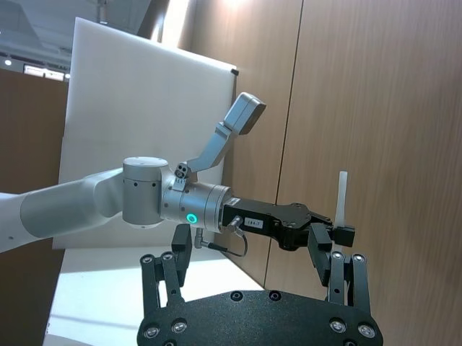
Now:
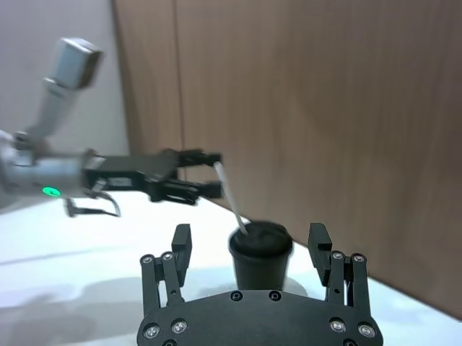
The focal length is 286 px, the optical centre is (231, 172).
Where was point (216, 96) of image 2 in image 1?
[315, 202]
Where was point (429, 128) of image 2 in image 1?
out of view
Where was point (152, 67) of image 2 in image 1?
[255, 163]
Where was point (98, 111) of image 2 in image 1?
hidden
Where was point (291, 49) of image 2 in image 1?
[405, 175]
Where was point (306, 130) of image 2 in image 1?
[415, 260]
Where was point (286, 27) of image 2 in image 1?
[400, 154]
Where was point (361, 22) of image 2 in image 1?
out of view
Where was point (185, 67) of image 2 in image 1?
[288, 170]
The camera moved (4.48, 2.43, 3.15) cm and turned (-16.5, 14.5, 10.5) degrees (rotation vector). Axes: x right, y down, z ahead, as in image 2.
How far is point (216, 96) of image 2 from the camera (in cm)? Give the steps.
In image 1: (315, 202)
Lens distortion: small
With the camera's turn undone = (315, 202) rotated by (16.5, -14.5, -10.5) degrees = (237, 110)
Disparity in x = 237 − 216 = 21 px
Pixels from centre = 237 − 231 = 6 px
Depth = (focal length × move right − pixels from centre × move ahead) ÷ disparity = (286 × 4.48 − 6 × 3.15) ÷ 21 = (1281.28 − 18.9) ÷ 21 = 1262.38 ÷ 21 = 60.1 cm
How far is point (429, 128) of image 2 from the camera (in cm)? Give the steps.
In image 1: out of view, so can't triangulate
Estimated depth ≈ 34.0 cm
